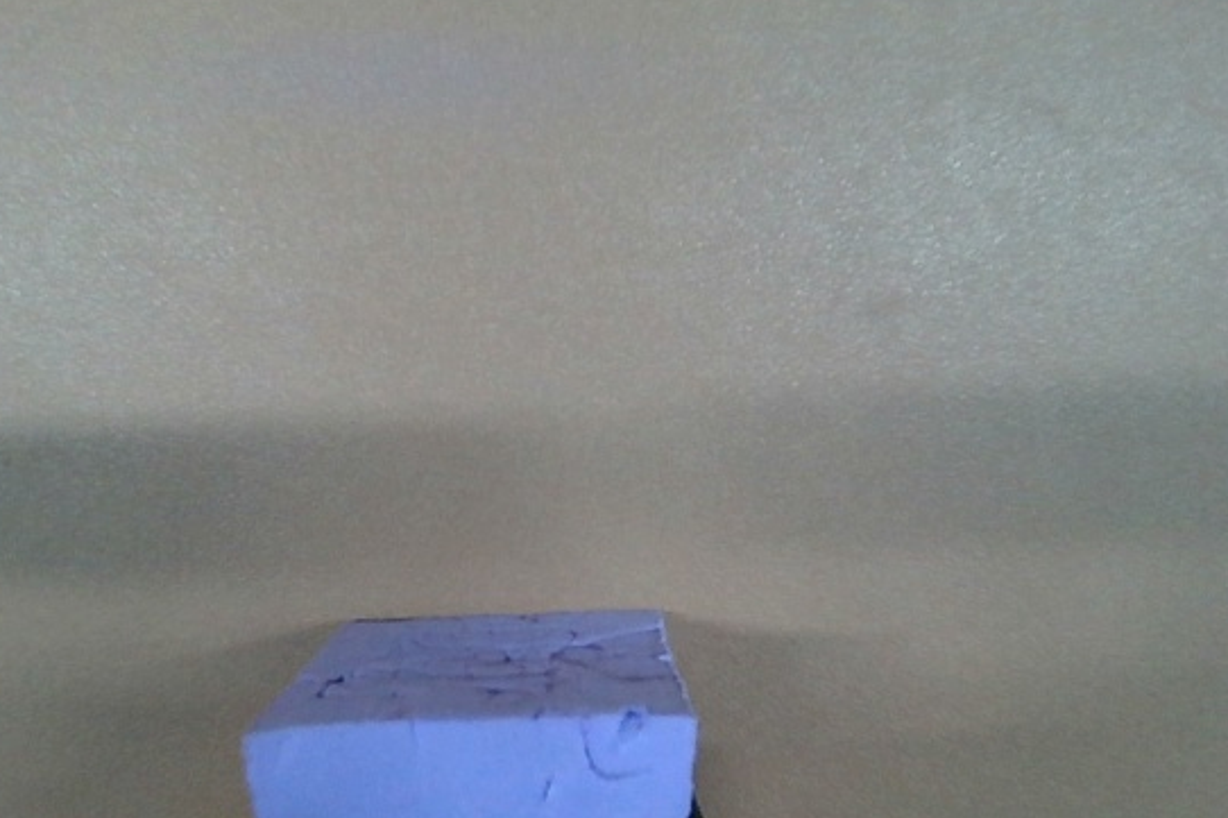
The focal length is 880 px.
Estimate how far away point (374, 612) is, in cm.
17.5
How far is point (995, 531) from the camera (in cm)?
17.0
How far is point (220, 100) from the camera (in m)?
0.162
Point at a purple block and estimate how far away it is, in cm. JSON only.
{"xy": [533, 737], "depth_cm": 11.5}
